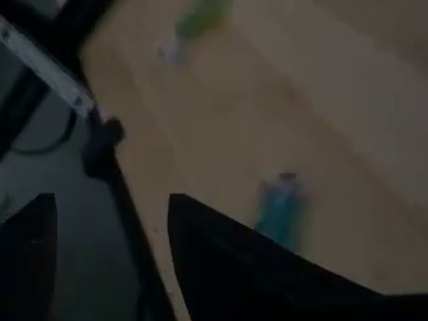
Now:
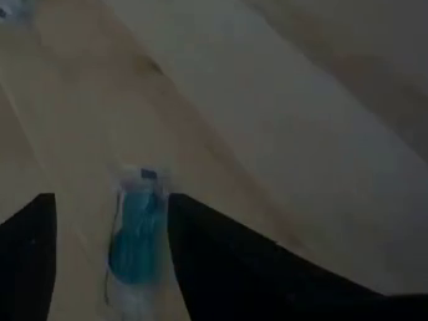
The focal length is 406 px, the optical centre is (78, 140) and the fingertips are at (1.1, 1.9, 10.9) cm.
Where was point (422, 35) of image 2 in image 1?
out of view
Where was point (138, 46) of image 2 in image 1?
[282, 78]
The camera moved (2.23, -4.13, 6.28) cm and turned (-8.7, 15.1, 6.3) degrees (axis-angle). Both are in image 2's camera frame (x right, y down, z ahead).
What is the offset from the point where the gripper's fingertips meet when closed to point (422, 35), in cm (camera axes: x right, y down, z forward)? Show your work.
Same point in image 1: out of view, so can't triangulate
Depth by eye ≈ 13.0 cm
Right of the camera ≈ 11.2 cm
Down from the camera ≈ -3.4 cm
From the fingertips = (right, down, depth) - fingertips = (11.2, -3.4, 13.0) - (1.1, 1.9, 10.9) = (10.1, -5.3, 2.1) cm
Between the fingers? no
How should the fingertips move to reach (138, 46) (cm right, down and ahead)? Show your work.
Same point in image 1: (282, 78)
Lens distortion: small
With the camera's turn undone = (282, 78) rotated by (8.7, -15.1, -6.3) degrees = (156, 6)
Shift in y = 6 - 46 = -40 px
Pixels from centre = 6 - 140 = -134 px
Depth = (focal length · move down - pixels from centre · move ahead) / shift = (406 · (-4.13) - (-134) · 6.28) / (-40) = (-1676.78 - (-841.52)) / (-40) = -835.26 / (-40) = 20.9 cm
Right of the camera = (x - centre x) · depth / focal length = (138 - 78) · 20.9 / 406 = 3.1 cm
Down from the camera = (y - centre y) · depth / focal length = (46 - 140) · 20.9 / 406 = -4.8 cm
From the fingertips = (right, down, depth) - fingertips = (3.1, -4.8, 20.9) - (1.1, 1.9, 10.9) = (2.0, -6.7, 10.0) cm
Between the fingers? no
